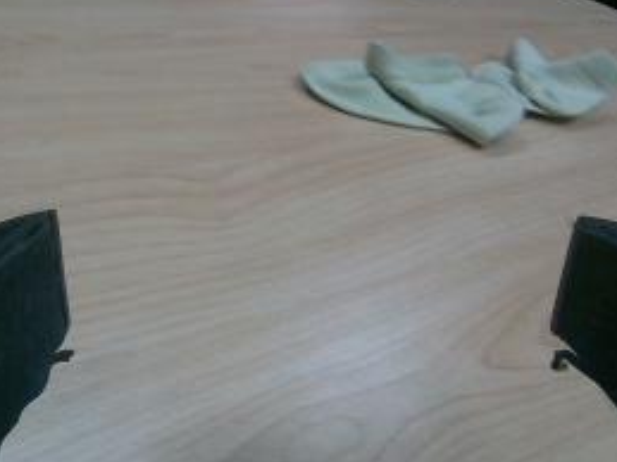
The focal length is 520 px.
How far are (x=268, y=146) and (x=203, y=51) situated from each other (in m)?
0.113

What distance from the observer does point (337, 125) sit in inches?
11.16

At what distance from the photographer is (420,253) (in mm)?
214

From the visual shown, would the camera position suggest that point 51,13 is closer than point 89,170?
No

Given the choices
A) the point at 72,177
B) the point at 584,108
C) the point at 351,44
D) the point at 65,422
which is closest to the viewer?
the point at 65,422

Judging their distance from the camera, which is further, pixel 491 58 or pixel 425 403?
pixel 491 58

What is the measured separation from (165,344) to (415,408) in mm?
77

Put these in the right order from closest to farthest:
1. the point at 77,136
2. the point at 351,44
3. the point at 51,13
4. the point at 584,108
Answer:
the point at 77,136, the point at 51,13, the point at 584,108, the point at 351,44

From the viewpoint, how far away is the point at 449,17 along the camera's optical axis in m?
0.488

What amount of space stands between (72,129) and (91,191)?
1.91 inches

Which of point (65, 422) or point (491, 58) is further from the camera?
point (491, 58)

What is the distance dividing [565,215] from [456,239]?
0.071 meters

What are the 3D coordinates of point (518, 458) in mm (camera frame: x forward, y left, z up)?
(153, -59, -64)

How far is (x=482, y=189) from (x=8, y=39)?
27.8 centimetres

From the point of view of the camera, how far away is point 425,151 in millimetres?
281

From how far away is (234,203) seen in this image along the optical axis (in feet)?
0.701

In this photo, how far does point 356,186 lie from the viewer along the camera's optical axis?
0.241 metres

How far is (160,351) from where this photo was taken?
0.153 metres

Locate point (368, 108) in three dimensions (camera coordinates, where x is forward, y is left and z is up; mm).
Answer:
(300, -34, 71)

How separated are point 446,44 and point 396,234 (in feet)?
0.889

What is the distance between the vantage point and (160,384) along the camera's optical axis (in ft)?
0.475

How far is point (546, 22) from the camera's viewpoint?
542 mm

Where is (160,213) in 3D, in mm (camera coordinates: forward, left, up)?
(200, 58, 7)
